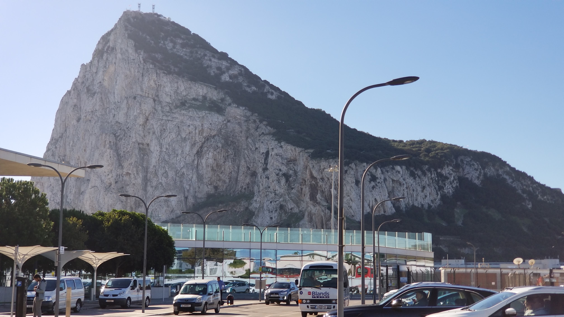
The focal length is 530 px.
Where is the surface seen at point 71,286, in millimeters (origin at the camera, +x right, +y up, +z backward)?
(-10640, -6462, -26719)

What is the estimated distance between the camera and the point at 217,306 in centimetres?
2711

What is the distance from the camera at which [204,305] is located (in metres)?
25.5

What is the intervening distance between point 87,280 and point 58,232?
16.8ft

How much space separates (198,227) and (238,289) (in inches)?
279

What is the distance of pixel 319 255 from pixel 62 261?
103 feet

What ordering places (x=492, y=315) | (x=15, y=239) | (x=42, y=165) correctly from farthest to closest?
(x=15, y=239)
(x=42, y=165)
(x=492, y=315)

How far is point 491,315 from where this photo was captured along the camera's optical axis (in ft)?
31.4

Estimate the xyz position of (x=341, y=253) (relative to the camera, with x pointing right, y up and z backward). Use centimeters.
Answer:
(141, -225, -1245)

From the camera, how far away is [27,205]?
3534 cm

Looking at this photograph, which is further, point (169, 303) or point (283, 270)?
point (283, 270)

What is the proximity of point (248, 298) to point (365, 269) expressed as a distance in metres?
12.4

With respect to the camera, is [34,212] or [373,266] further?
[373,266]

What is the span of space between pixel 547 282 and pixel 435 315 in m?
21.7

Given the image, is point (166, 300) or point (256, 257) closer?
point (166, 300)

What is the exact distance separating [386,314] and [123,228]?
127 feet

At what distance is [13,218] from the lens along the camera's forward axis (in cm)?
3434

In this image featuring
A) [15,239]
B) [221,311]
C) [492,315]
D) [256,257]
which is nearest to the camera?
[492,315]

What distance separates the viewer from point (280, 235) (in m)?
52.2

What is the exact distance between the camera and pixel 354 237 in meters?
52.8

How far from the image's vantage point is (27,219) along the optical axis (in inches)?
1369

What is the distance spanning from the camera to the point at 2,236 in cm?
3369

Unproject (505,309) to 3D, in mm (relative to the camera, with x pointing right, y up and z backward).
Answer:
(4066, -2744, -9609)
